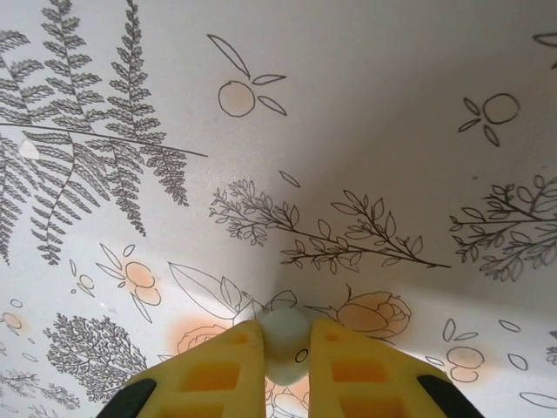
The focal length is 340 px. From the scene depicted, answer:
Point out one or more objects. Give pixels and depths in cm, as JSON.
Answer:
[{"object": "pale mint earbud", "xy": [285, 341], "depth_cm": 8.7}]

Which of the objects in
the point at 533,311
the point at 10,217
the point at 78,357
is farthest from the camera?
the point at 78,357

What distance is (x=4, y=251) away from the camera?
123mm

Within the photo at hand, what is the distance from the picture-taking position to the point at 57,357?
14.7 cm

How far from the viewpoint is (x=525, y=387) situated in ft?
0.289

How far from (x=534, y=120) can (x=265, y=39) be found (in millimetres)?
53

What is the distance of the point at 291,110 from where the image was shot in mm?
73

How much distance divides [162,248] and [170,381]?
1.81 inches

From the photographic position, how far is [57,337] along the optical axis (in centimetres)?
14.0

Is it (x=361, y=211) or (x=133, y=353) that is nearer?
(x=361, y=211)

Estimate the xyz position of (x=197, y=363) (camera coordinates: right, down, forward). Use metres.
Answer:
(-0.017, 0.032, 0.070)

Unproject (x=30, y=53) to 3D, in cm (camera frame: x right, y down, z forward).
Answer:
(-6.2, -3.9, 8.4)

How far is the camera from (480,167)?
0.068 metres

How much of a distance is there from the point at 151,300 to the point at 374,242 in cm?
7.6

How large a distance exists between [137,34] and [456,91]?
0.068m

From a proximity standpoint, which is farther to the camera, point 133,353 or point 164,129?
point 133,353

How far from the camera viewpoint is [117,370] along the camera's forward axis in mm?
138

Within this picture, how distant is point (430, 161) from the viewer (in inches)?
2.75
